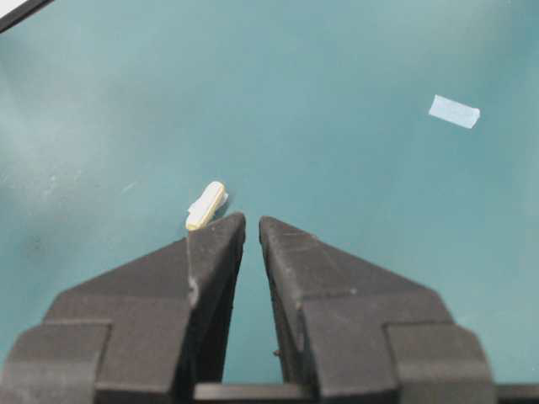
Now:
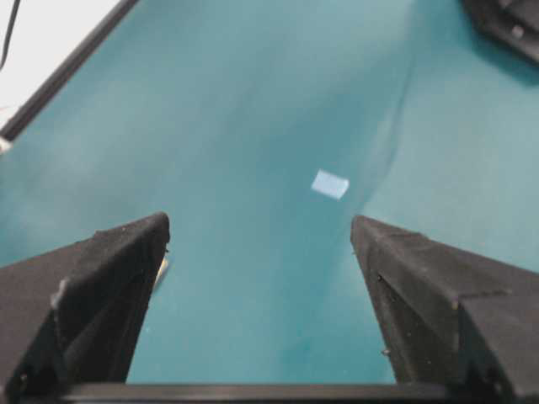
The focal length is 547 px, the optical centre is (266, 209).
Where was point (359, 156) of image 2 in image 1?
[484, 86]
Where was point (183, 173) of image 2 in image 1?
[242, 90]
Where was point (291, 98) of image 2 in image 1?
[381, 18]
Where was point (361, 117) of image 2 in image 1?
[477, 44]
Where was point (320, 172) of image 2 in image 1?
[438, 97]
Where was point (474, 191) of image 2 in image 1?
out of view
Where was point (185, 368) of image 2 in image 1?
[263, 362]
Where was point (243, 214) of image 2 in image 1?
[335, 143]
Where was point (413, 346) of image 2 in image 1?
on the gripper
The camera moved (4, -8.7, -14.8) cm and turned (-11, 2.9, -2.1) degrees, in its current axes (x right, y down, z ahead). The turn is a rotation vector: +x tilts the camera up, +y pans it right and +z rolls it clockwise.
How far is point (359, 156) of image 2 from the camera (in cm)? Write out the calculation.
Match in image 1: (484, 86)
Lens distortion: small
Corrected for the turn = (484, 86) rotated by (11, -2.9, 2.1) degrees = (471, -19)
Shift in y = -19 − 156 = -175 px
Pixels from centre = -19 − 209 = -228 px
Depth = (focal length × move down − pixels from centre × move ahead) ÷ shift = (547 × (-8.7) − (-228) × (-14.8)) ÷ (-175) = (-4758.9 − 3374.4) ÷ (-175) = -8133.3 ÷ (-175) = 46.5 cm
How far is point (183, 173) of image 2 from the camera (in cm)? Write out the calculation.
Match in image 1: (242, 90)
Lens distortion: small
Corrected for the turn = (242, 90) rotated by (11, -2.9, 2.1) degrees = (218, -28)
Shift in y = -28 − 173 = -201 px
Pixels from centre = -28 − 209 = -237 px
Depth = (focal length × move down − pixels from centre × move ahead) ÷ shift = (547 × (-8.7) − (-237) × (-14.8)) ÷ (-201) = (-4758.9 − 3507.6) ÷ (-201) = -8266.5 ÷ (-201) = 41.1 cm
